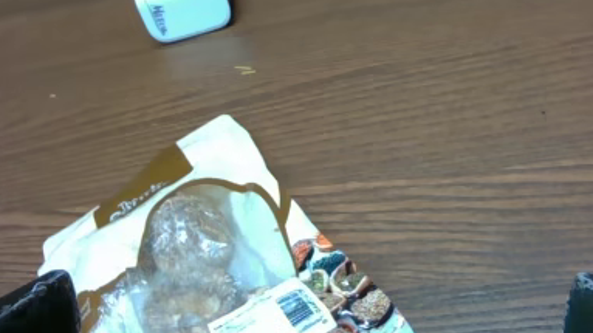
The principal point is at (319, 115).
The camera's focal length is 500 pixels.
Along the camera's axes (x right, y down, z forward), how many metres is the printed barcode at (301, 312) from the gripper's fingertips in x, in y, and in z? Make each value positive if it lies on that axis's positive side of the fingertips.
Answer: (-0.008, 0.053, 0.129)
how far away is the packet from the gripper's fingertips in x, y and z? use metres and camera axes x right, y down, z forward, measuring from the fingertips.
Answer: (-0.071, 0.041, 0.176)
